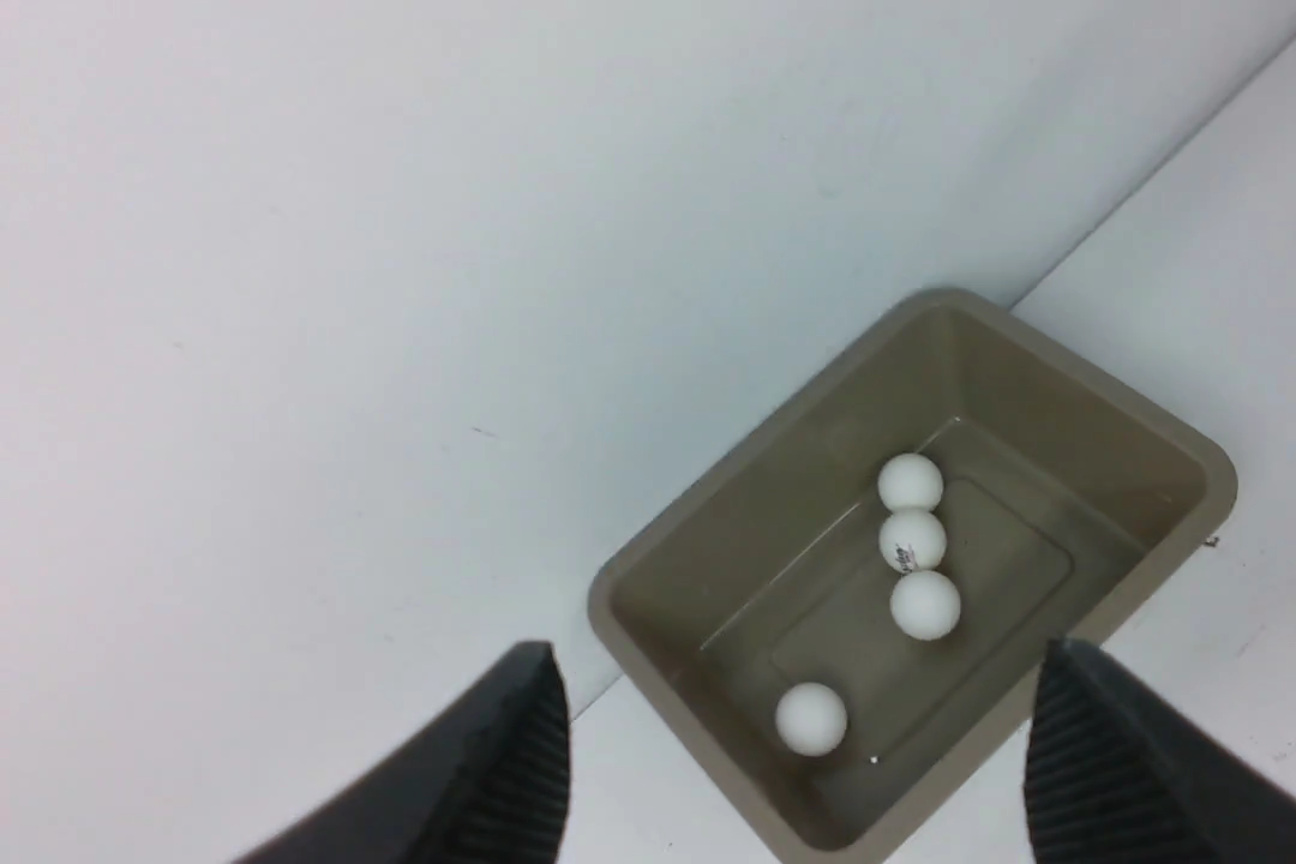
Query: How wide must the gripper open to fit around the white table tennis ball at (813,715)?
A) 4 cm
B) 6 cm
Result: A)
